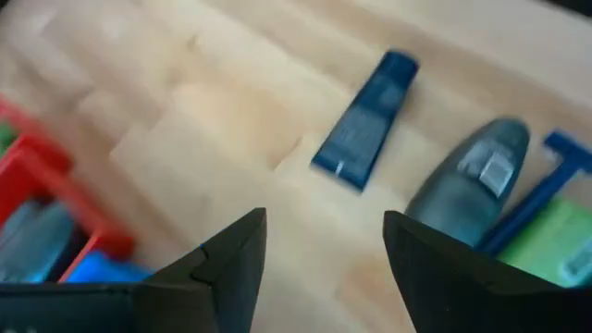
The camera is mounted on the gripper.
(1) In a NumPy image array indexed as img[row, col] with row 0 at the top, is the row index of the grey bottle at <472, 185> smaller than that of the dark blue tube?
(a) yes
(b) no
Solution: (b)
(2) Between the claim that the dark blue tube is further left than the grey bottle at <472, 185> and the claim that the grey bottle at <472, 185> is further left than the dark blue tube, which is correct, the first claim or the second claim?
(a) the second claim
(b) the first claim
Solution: (b)
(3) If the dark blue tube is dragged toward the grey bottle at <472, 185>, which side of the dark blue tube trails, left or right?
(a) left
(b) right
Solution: (a)
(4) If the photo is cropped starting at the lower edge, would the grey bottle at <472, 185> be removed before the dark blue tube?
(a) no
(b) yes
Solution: (b)
